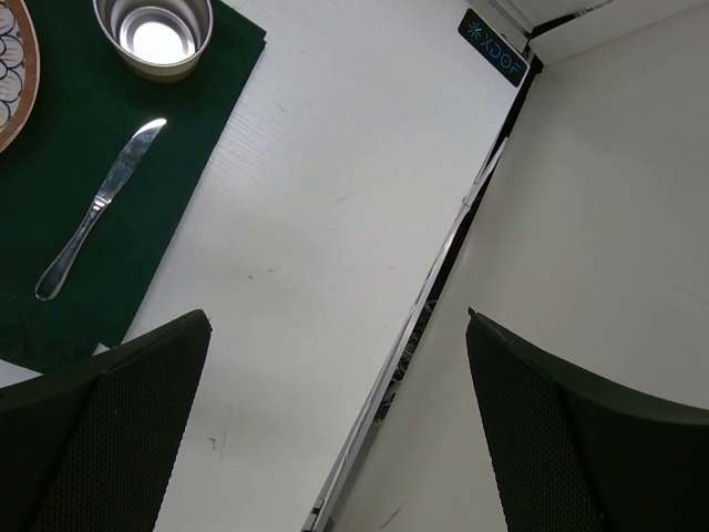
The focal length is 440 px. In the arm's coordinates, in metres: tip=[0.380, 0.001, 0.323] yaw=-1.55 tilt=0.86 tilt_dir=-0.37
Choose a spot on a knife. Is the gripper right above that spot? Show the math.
Knife: at (98, 211)
Spot straight below the gripper: (223, 255)
Offset right in the image ≈ -0.107 m
Offset up in the image ≈ 0.042 m
Image right, in the arm's axes = (cos(yaw), sin(yaw)) = (cos(-1.55), sin(-1.55)) = (0.021, -1.000)
Image up, in the arm's axes = (-sin(yaw), cos(yaw)) = (1.000, 0.021)
Move = offset right × image right + offset up × image up = -0.107 × (0.021, -1.000) + 0.042 × (1.000, 0.021) = (0.040, 0.108) m
Target = tip + move = (0.380, 0.001) + (0.040, 0.108) = (0.420, 0.109) m
Distance to move = √(0.040² + 0.108²) = 0.115 m
Lined up (within 0.02 m)? 0.115 ≥ 0.02, so no
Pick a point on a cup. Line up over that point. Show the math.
Cup: at (153, 33)
Spot straight below the gripper: (223, 255)
Offset right in the image ≈ -0.057 m
Offset up in the image ≈ 0.198 m
Image right, in the arm's axes = (cos(yaw), sin(yaw)) = (cos(-1.55), sin(-1.55)) = (0.021, -1.000)
Image up, in the arm's axes = (-sin(yaw), cos(yaw)) = (1.000, 0.021)
Move = offset right × image right + offset up × image up = -0.057 × (0.021, -1.000) + 0.198 × (1.000, 0.021) = (0.197, 0.061) m
Target = tip + move = (0.380, 0.001) + (0.197, 0.061) = (0.577, 0.062) m
Distance to move = √(0.197² + 0.061²) = 0.206 m
Already lined up (within 0.02 m)? 0.206 ≥ 0.02, so no
